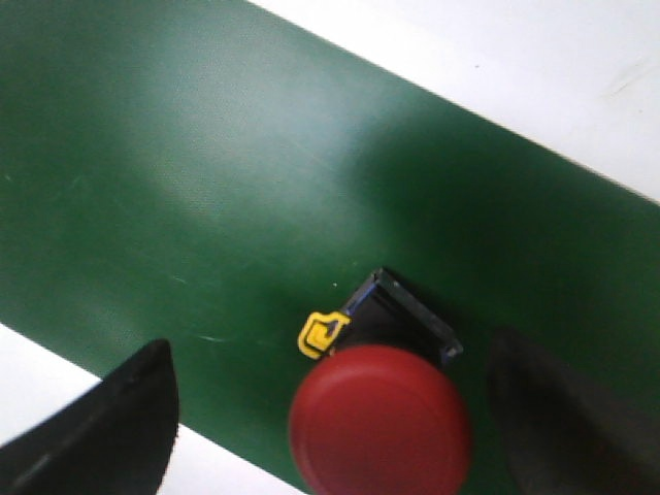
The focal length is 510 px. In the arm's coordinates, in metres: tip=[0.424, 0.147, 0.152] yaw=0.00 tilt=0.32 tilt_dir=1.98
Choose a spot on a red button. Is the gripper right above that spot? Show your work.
Red button: at (378, 425)
Spot straight below the gripper: (339, 374)
Error right in the image: about 0.009 m
Error up in the image: about -0.007 m
Image right, in the arm's axes = (cos(yaw), sin(yaw)) = (cos(0.00), sin(0.00)) = (1.000, 0.000)
Image up, in the arm's axes = (-sin(yaw), cos(yaw)) = (0.000, 1.000)
Move = error right * image right + error up * image up = 0.009 * (1.000, 0.000) + (-0.007) * (0.000, 1.000) = (0.009, -0.007) m
New position = tip + move = (0.424, 0.147) + (0.009, -0.007) = (0.433, 0.140) m
Distance to move = sqrt(0.009^2 + (-0.007)^2) = 0.011 m
Lined up (within 0.02 m)? 0.011 < 0.02, so yes
